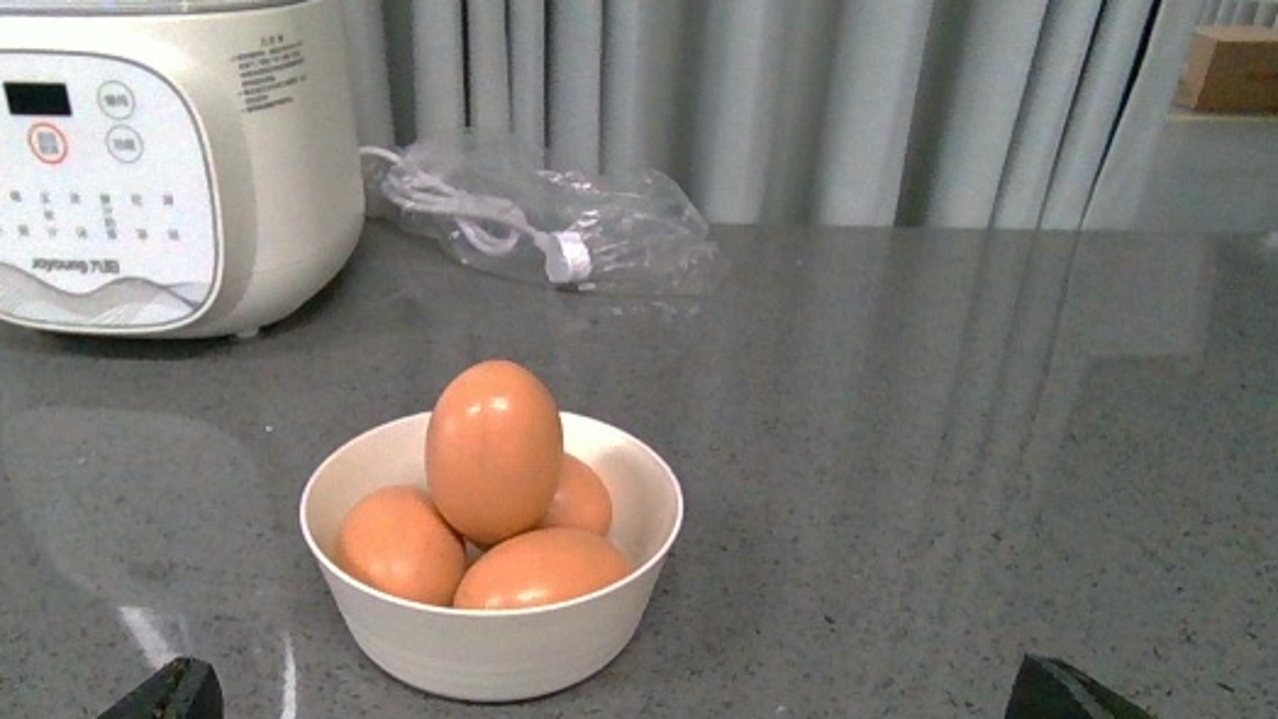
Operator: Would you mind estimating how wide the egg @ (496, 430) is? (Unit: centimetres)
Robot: About 4.2 centimetres.
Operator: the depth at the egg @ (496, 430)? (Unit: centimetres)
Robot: About 28.7 centimetres.
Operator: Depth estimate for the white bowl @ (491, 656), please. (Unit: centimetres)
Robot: About 27.2 centimetres.
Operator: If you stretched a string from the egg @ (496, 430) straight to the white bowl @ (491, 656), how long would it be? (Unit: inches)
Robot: About 2.6 inches.
